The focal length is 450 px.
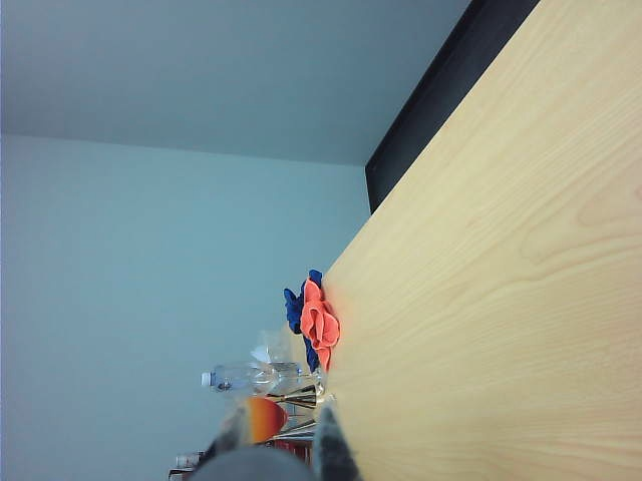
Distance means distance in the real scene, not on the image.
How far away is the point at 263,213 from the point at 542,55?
1.90m

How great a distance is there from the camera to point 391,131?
2.34 metres

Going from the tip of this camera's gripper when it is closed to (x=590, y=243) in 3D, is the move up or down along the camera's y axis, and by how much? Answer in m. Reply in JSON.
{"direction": "up", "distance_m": 0.034}

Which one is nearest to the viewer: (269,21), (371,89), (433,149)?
(433,149)

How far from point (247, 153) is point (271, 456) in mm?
2311

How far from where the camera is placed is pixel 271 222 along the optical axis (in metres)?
2.22

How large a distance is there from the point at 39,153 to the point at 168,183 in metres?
0.54

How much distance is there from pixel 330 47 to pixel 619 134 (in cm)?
162.0

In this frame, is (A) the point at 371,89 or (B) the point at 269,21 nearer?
(B) the point at 269,21

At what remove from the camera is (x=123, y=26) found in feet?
5.10

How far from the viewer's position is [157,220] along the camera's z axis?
6.667 feet

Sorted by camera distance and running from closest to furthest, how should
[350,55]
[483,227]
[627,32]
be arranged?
[627,32] < [483,227] < [350,55]

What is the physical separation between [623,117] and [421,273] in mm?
302

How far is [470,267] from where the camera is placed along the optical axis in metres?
0.47

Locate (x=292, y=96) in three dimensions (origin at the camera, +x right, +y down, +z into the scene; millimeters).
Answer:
(-149, -621, 1988)

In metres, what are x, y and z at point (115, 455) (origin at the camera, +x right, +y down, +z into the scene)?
(-0.759, 0.780, 1.650)

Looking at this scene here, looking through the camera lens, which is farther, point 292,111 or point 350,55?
point 292,111

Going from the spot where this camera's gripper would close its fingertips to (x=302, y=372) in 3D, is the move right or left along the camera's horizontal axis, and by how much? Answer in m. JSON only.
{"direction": "left", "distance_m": 0.051}

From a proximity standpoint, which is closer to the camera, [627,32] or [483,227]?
[627,32]

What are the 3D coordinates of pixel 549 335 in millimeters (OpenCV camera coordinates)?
(177, 76, 364)

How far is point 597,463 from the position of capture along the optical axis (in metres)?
0.32

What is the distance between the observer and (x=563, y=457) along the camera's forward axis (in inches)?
13.59

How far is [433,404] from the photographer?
53.0 cm

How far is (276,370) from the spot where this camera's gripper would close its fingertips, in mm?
969

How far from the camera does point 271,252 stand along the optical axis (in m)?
2.16

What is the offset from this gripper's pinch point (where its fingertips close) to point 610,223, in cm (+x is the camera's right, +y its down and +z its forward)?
(20.4, -4.8, 21.9)

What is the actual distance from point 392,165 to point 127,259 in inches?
53.43
